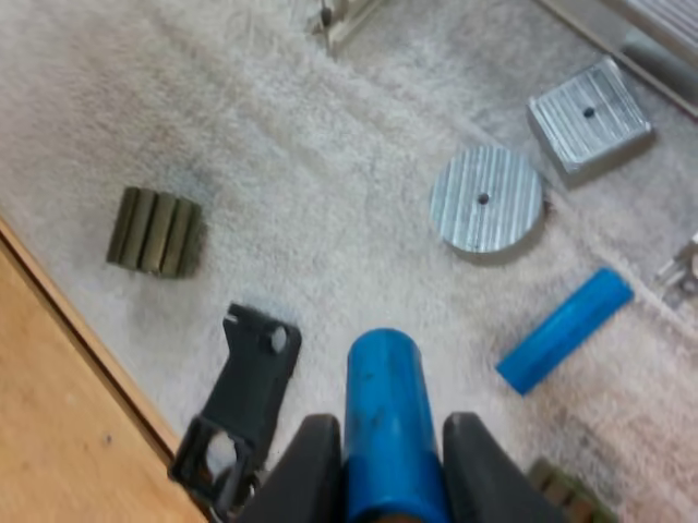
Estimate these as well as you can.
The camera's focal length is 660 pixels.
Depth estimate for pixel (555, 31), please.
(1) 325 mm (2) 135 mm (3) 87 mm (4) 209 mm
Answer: (1)
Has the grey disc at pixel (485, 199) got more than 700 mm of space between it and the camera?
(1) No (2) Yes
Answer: (1)
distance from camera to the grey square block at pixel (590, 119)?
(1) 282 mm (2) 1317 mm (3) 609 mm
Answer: (1)
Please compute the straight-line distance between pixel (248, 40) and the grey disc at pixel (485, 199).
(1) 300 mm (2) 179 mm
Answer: (2)
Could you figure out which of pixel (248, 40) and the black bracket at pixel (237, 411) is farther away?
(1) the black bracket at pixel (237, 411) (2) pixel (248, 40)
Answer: (2)
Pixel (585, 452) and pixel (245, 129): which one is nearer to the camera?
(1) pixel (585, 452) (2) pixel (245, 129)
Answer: (1)
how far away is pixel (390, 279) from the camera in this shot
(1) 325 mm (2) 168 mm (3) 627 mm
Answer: (1)
